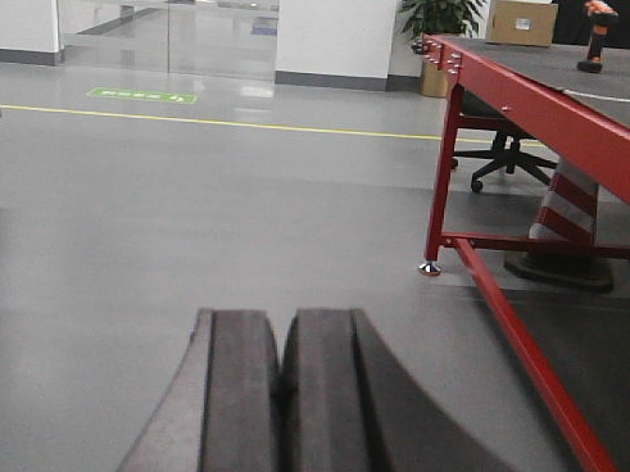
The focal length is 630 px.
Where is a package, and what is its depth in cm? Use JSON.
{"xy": [521, 23], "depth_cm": 225.0}
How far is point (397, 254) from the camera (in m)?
2.311
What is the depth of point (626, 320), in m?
1.985
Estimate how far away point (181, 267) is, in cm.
210.6
